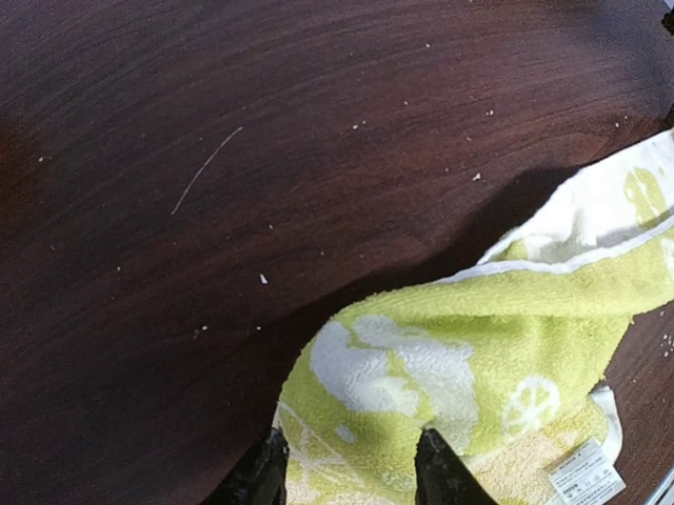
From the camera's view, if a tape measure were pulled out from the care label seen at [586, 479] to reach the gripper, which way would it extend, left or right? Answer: left
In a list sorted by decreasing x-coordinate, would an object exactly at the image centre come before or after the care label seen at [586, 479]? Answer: after
